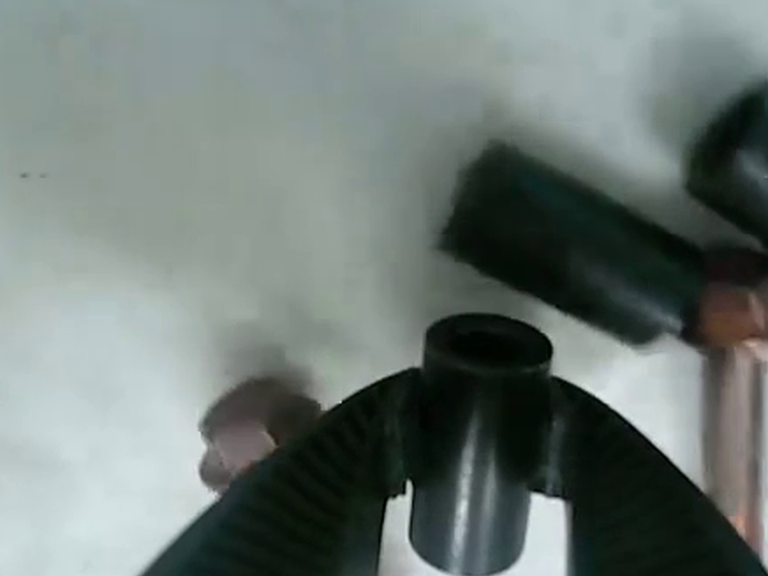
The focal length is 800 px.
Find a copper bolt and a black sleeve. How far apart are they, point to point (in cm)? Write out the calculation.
Copper bolt: at (738, 367), depth ~ 14.4 cm
Black sleeve: at (480, 483), depth ~ 11.8 cm
Offset in the image plane ~ 4.9 cm
Depth offset = 14.4 - 11.8 = 2.6 cm
Straight-line distance = sqrt(offset in the image plane**2 + depth offset**2) = sqrt(4.9**2 + 2.6**2) = 5.5 cm
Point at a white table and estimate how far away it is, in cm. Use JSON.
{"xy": [129, 51], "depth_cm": 12.1}
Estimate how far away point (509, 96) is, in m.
0.127
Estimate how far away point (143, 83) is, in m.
0.123
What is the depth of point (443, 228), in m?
0.135
